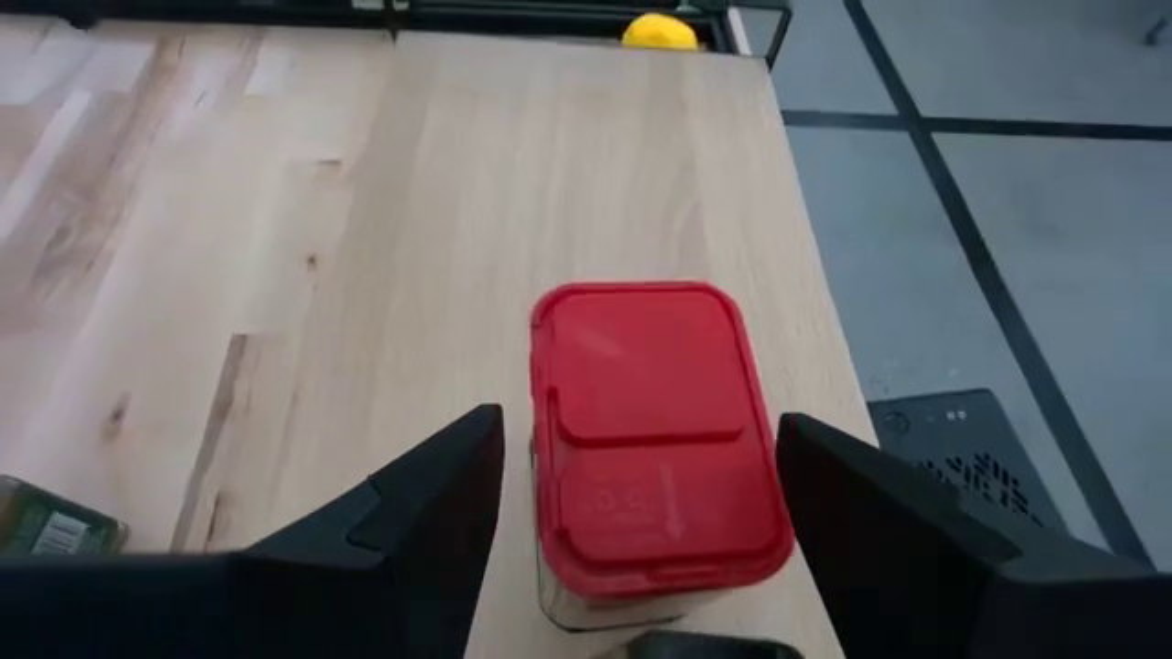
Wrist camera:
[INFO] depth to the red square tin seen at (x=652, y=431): 113 millimetres
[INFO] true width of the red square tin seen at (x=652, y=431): 47 millimetres
